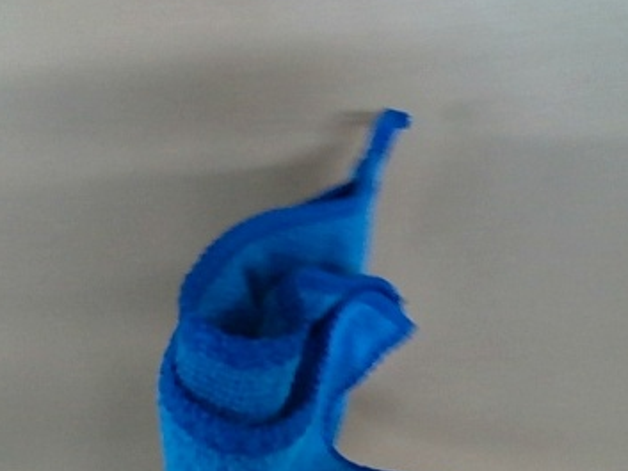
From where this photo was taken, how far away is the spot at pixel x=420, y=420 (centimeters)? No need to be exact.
The depth is 33 cm.
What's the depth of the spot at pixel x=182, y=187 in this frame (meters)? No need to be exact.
That's 0.31 m.
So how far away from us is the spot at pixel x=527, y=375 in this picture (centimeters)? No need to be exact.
I'd estimate 32 cm.
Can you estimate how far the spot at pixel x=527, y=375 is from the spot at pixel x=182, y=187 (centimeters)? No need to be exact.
I'd say 18 cm.
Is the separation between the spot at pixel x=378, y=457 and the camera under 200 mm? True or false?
false
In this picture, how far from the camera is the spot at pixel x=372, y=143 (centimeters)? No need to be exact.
The depth is 29 cm.
